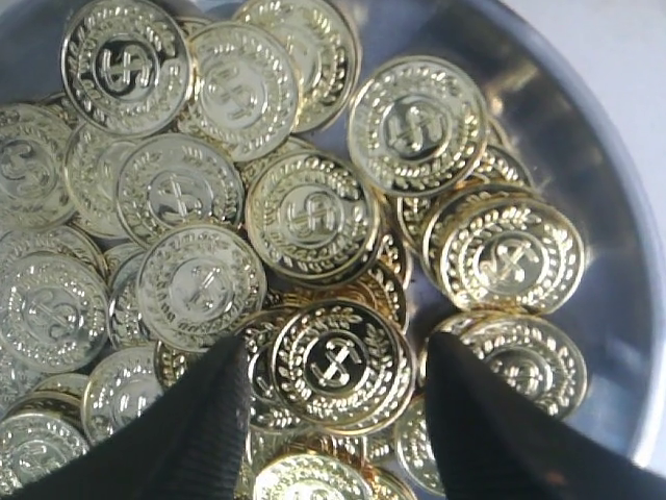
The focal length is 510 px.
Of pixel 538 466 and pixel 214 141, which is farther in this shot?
pixel 214 141

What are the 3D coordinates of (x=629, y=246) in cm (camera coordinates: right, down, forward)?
(7.0, 0.4, 12.1)

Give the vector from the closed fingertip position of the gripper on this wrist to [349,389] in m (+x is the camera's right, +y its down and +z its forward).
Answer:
(0.003, 0.007, 0.012)

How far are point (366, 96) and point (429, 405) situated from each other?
7.4 centimetres

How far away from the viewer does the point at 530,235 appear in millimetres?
125

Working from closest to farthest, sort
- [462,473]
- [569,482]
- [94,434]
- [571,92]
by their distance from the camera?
[569,482] < [462,473] < [571,92] < [94,434]

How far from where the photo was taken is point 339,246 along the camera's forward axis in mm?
131

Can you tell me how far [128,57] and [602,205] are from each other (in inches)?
4.72

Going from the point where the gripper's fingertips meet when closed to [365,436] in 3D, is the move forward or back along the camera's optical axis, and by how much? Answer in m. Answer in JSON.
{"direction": "forward", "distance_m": 0.019}

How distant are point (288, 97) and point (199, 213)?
0.038m

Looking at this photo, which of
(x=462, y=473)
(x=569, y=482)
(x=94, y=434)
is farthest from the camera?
(x=94, y=434)

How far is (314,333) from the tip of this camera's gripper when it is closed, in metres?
0.015

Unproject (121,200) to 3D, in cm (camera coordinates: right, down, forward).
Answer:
(-5.6, -0.8, 13.6)

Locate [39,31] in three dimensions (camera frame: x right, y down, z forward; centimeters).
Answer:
(-7.3, -5.0, 12.9)

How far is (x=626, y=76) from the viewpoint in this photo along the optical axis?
124 mm

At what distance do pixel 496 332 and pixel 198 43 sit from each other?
104 millimetres

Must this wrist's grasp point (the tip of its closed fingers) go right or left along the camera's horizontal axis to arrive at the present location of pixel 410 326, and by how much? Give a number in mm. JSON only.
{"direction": "right", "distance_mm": 19}

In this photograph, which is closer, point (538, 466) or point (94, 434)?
point (538, 466)

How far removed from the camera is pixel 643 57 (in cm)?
12.3

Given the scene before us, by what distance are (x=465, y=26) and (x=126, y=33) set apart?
0.082m

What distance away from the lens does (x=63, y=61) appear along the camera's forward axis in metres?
0.130

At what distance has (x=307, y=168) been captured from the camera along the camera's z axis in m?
0.129

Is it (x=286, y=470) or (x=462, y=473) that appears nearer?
(x=462, y=473)

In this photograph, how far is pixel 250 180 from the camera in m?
0.134

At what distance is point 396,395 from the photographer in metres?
0.134

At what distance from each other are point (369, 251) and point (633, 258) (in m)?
0.062

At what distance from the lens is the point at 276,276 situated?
0.442 ft
